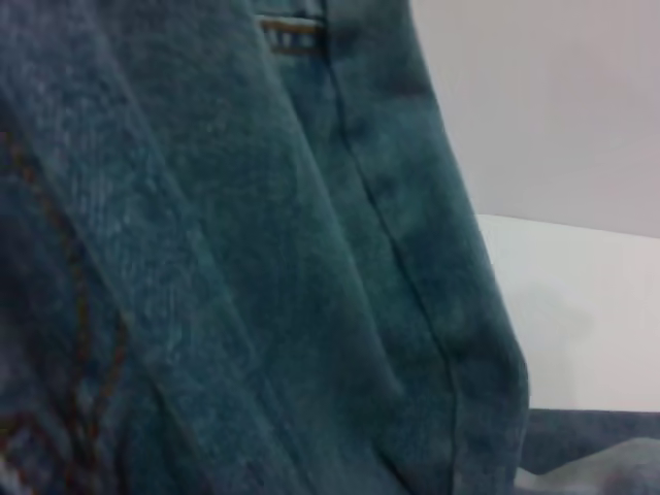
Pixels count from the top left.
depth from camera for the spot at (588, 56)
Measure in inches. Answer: 13.5 inches
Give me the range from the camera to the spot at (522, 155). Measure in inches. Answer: 15.7 inches
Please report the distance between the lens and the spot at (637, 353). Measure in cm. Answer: 29.8 centimeters
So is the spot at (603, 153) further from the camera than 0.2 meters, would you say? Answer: yep
